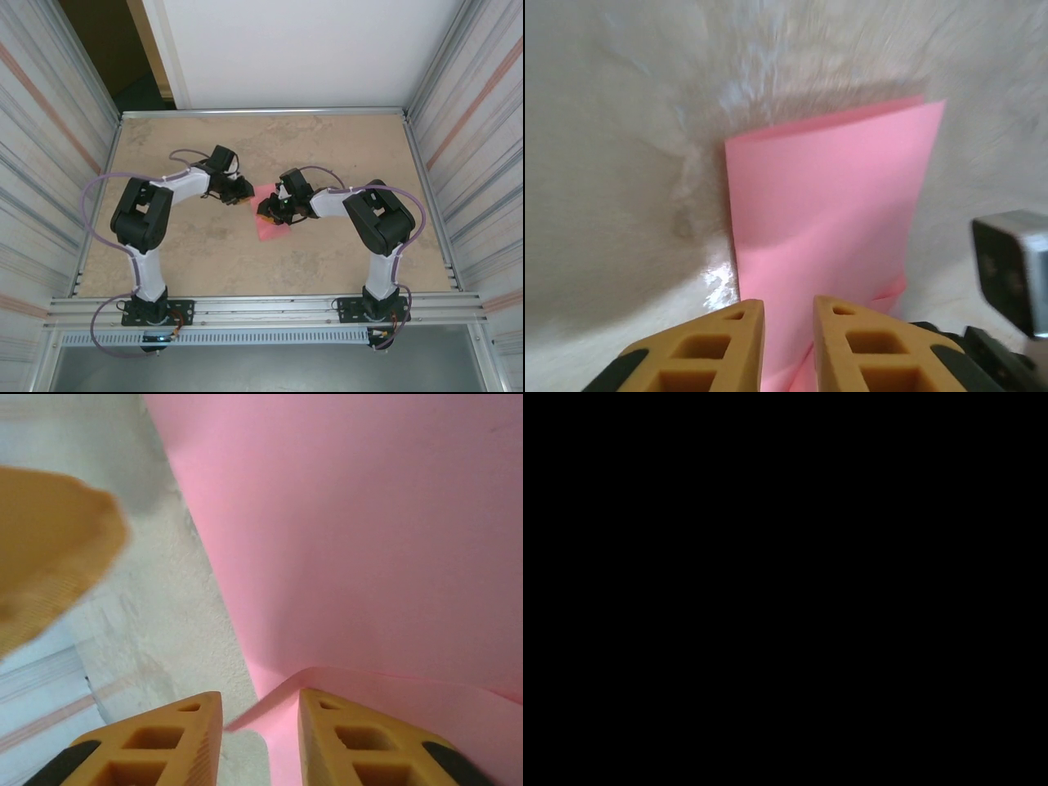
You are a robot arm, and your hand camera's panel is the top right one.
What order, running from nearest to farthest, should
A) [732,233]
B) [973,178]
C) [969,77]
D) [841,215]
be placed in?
1. [732,233]
2. [841,215]
3. [969,77]
4. [973,178]

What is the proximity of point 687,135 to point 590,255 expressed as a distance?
3.9 cm

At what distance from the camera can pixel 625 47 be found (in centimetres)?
7.1

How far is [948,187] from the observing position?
7.04 inches

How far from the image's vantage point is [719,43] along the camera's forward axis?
3.24 inches

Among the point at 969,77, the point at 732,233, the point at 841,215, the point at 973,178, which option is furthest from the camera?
the point at 973,178

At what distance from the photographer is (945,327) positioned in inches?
9.66

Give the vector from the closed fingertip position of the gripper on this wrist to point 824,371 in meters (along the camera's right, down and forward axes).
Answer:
(0.008, 0.006, -0.023)

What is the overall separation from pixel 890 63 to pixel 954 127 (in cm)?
6.5

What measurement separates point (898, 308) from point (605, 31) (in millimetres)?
192

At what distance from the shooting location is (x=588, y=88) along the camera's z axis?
6.9cm

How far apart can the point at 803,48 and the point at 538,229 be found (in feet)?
0.280

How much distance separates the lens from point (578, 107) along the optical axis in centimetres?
6.9

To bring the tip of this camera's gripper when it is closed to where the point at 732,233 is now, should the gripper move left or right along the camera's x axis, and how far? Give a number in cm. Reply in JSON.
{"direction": "left", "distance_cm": 1.7}

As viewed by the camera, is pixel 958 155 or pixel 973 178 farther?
pixel 973 178

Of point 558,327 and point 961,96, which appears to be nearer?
point 558,327

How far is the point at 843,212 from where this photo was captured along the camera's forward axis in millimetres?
133

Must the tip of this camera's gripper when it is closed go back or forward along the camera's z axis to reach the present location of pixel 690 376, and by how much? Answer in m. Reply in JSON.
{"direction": "back", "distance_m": 0.035}

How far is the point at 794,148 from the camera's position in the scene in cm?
10.7

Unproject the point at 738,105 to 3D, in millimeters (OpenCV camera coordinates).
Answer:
(-13, -25, 91)

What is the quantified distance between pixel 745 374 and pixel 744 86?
0.072 metres

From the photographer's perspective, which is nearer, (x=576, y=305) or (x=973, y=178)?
(x=576, y=305)

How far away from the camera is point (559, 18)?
63 millimetres

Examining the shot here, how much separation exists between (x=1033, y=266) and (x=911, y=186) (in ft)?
0.190

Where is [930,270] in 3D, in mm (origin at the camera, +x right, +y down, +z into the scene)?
(93, 48, 199)

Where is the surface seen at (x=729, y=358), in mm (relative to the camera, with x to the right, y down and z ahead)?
(-10, 32, 61)

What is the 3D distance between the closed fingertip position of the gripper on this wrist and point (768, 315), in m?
0.036
